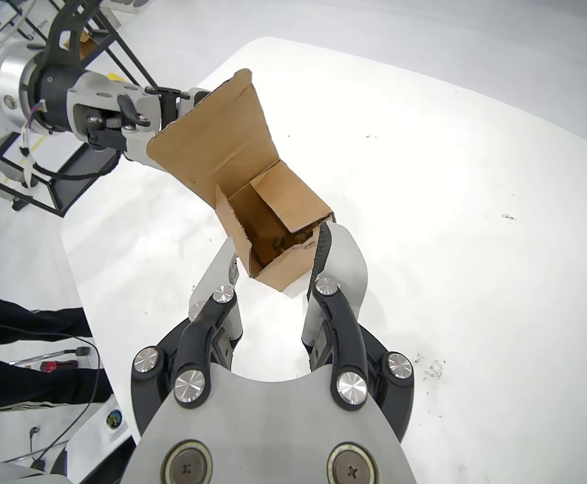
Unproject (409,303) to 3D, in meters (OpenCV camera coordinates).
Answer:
(0.130, 0.058, 0.203)

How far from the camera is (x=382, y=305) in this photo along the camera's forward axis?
210 mm

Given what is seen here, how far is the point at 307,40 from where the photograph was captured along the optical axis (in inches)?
60.23

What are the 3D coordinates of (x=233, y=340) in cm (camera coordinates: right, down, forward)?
(-1.6, 3.8, 8.7)

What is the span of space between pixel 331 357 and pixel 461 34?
2.014m

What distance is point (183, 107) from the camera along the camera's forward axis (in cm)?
22.2

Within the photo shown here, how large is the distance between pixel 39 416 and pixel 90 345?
471 millimetres

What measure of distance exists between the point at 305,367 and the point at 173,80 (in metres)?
2.414

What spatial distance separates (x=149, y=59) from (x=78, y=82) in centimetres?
292.3

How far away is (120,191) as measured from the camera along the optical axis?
1.356 ft

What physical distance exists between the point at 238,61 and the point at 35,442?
1830 millimetres

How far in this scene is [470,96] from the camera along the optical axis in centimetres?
25.1

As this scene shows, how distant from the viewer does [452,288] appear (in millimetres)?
194

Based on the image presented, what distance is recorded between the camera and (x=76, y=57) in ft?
0.602

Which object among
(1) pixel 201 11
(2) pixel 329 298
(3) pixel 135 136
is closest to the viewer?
(2) pixel 329 298

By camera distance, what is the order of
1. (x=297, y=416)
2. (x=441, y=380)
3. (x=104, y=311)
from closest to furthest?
(x=297, y=416), (x=441, y=380), (x=104, y=311)

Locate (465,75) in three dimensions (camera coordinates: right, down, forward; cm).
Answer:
(104.2, -90.1, 102.3)

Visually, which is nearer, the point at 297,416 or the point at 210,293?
the point at 297,416

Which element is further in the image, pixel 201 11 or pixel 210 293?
pixel 201 11

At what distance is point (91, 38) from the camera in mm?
834

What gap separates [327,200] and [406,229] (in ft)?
0.313

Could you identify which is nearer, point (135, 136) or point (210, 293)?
point (210, 293)

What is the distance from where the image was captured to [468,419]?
159mm
